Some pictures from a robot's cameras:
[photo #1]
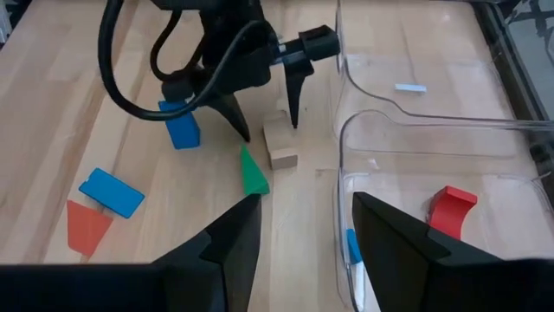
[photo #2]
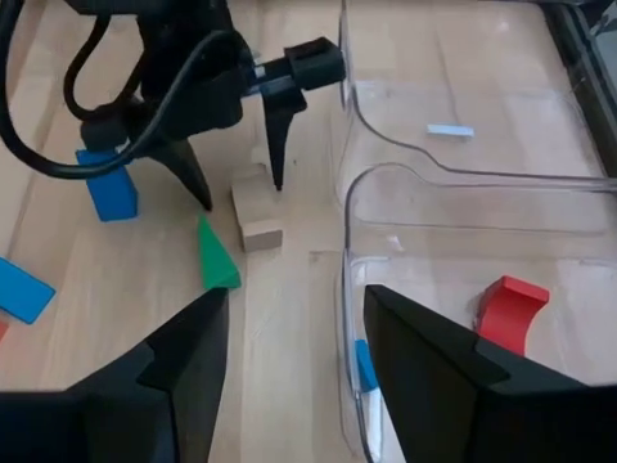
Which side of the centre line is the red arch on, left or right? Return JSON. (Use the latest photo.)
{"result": "right"}
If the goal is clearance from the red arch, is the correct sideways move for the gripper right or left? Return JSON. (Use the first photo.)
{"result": "left"}
